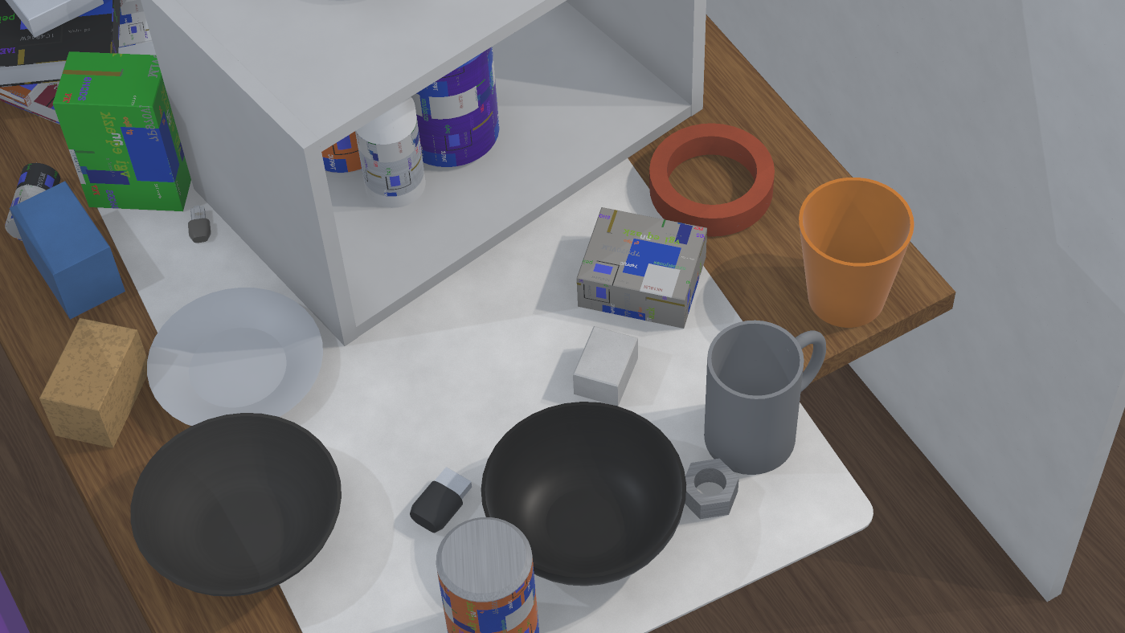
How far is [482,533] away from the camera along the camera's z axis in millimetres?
1391

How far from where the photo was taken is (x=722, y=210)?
5.512ft

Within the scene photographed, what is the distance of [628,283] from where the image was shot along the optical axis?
1.618 metres

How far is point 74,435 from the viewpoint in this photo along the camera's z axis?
1592 millimetres

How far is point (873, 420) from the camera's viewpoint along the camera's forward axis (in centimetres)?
247.2

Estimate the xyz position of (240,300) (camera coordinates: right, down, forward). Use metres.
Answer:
(-0.263, -0.013, 1.654)

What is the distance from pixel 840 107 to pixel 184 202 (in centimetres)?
81.6

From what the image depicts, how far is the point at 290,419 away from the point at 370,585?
16.6 centimetres

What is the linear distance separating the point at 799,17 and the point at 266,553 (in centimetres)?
99.1

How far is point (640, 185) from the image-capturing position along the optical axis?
1730mm

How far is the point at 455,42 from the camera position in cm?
150.2

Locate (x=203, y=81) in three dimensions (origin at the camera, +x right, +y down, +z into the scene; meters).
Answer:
(-0.275, -0.180, 1.548)

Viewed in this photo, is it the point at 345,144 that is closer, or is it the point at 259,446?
the point at 259,446

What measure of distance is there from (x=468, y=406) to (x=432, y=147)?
240 mm

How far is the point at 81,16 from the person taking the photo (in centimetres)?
175.3

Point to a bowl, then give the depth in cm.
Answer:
(235, 504), 155.0 cm

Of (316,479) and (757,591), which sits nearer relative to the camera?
(316,479)
